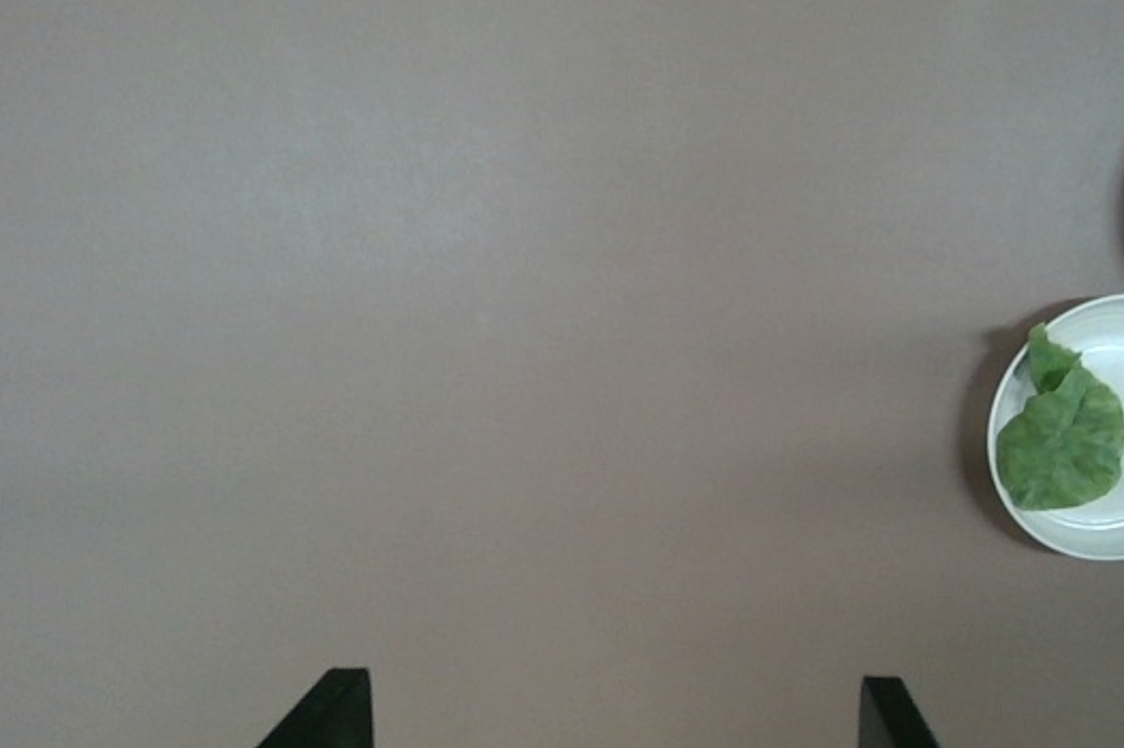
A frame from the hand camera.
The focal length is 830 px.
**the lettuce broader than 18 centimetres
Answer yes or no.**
no

